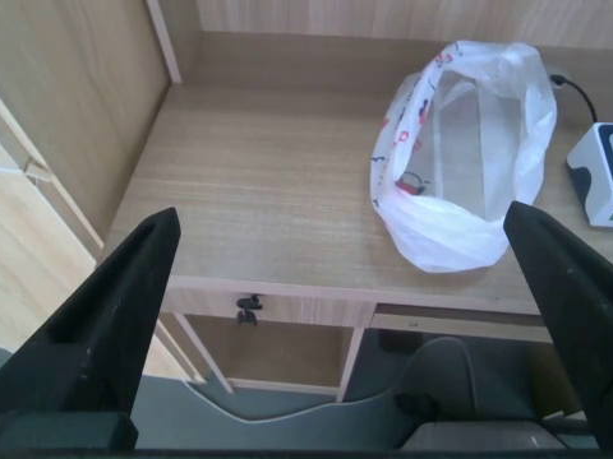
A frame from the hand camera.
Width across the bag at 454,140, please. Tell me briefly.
About 19.4 cm, judging by the image.

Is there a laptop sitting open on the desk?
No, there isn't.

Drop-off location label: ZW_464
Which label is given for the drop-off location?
The drop-off location label is ZW_464.

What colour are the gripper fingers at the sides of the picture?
The gripper fingers are black.

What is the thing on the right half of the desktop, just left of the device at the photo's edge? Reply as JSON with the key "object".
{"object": "plastic bag"}

